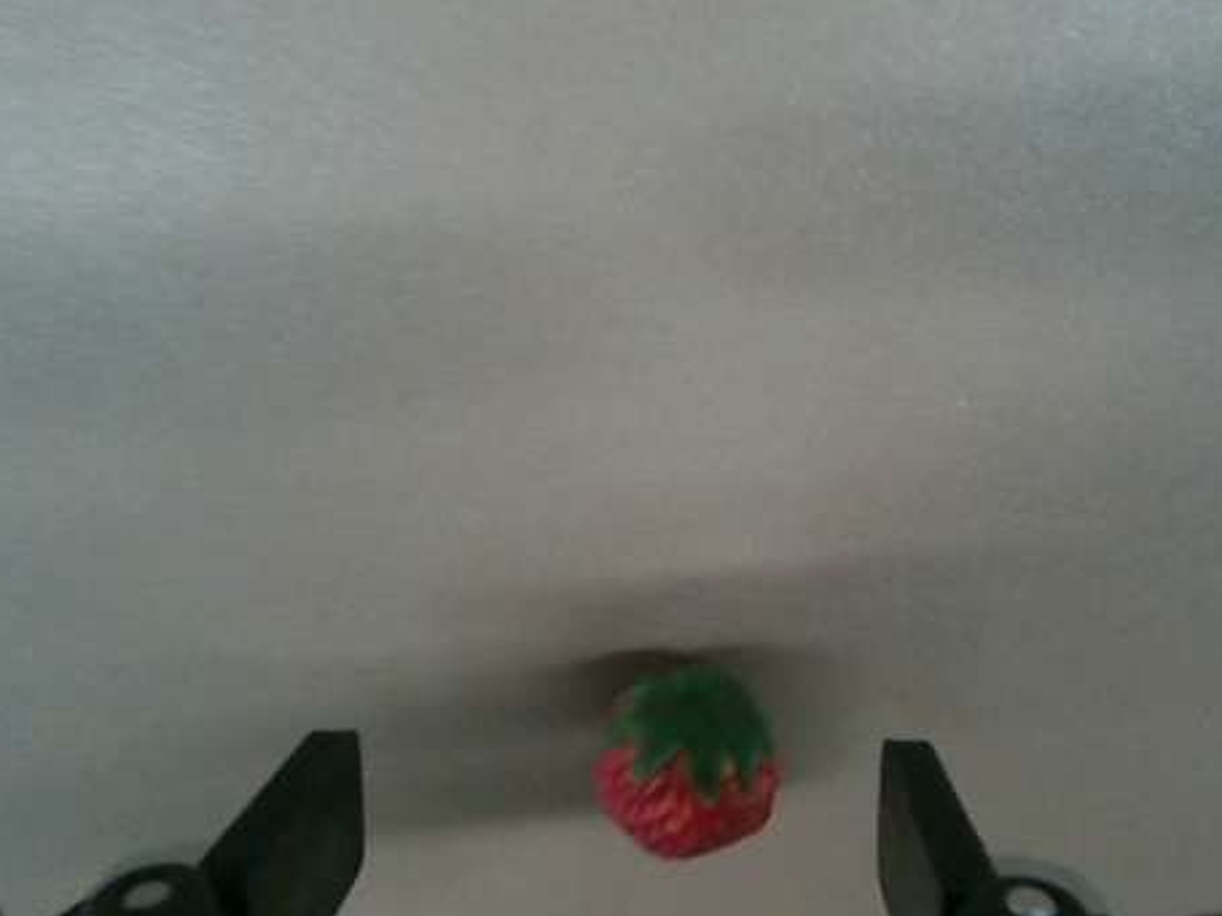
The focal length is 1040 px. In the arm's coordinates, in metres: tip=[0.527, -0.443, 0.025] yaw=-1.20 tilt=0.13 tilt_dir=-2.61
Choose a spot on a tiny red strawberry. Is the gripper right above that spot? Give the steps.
Tiny red strawberry: pixel (688, 761)
Going straight down, the gripper lands at: (622, 777)
Offset right in the picture ~ 0.012 m
Offset up in the picture ~ 0.003 m
Picture right, in the arm's axes = (cos(yaw), sin(yaw)) = (cos(-1.20), sin(-1.20)) = (0.362, -0.932)
Picture up, in the arm's axes = (-sin(yaw), cos(yaw)) = (0.932, 0.362)
Move = offset right * picture right + offset up * picture up = 0.012 * (0.362, -0.932) + 0.003 * (0.932, 0.362) = (0.007, -0.010) m
Goal = tip + move = (0.527, -0.443) + (0.007, -0.010) = (0.534, -0.453) m
Distance to move = sqrt(0.007**2 + (-0.010)**2) = 0.012 m
Lined up (within 0.02 m)? 0.012 < 0.02, so yes
